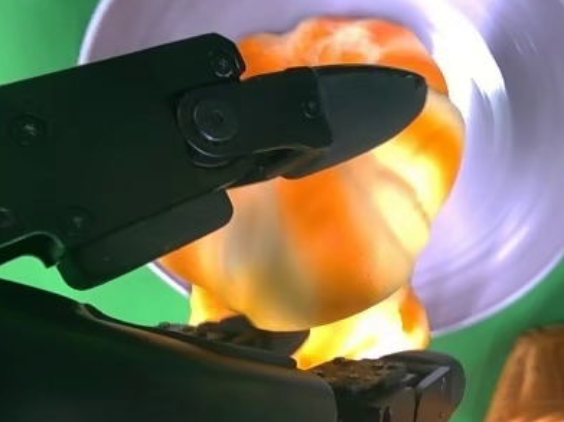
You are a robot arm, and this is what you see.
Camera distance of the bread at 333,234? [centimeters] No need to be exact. 12 cm
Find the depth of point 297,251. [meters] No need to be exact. 0.12 m
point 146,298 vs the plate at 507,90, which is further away Point 146,298
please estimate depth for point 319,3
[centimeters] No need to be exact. 20 cm
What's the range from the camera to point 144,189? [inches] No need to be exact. 3 in
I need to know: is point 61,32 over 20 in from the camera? No
